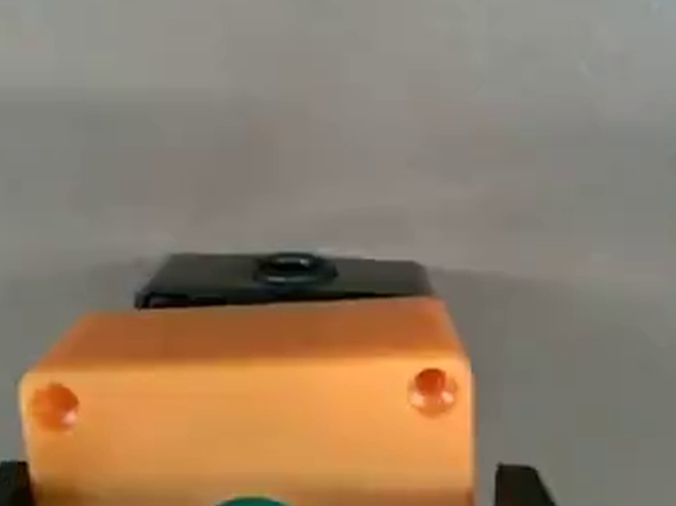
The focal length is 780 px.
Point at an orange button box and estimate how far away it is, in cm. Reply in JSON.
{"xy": [253, 504], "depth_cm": 13.1}
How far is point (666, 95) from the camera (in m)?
0.196
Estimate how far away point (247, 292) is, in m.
0.177
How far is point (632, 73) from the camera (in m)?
0.195
